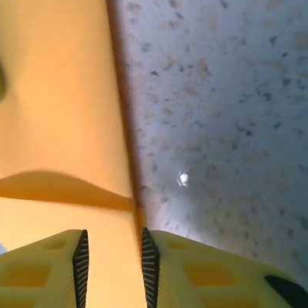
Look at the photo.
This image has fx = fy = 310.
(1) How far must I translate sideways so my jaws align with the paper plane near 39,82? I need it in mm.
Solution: Roughly 31 millimetres left.
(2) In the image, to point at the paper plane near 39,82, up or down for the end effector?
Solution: Camera frame says up.
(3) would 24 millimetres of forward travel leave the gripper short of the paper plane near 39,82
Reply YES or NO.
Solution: YES.
